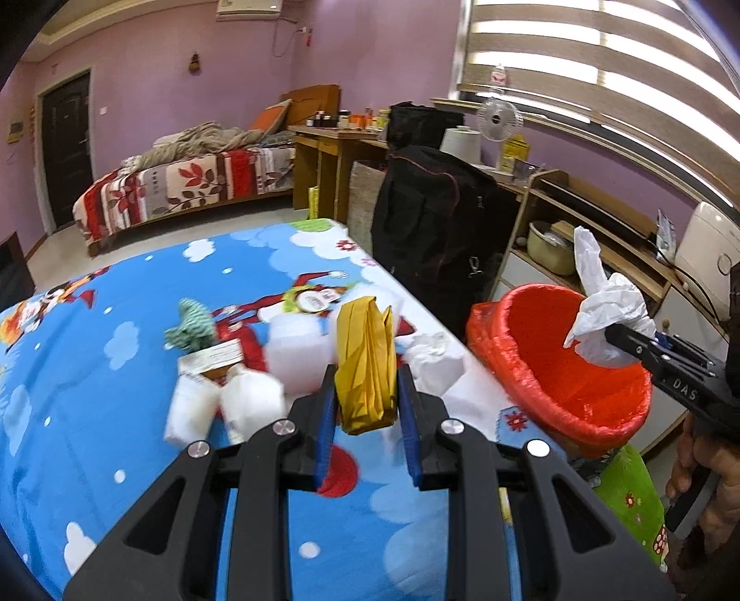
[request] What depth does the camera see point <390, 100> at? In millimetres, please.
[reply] 1455 millimetres
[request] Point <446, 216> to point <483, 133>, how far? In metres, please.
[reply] 0.371 metres
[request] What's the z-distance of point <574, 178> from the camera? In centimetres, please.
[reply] 75.8 centimetres
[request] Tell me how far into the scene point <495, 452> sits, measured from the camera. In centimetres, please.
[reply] 7.0 centimetres
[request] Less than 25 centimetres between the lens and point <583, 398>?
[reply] no
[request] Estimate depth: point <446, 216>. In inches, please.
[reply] 31.2 inches
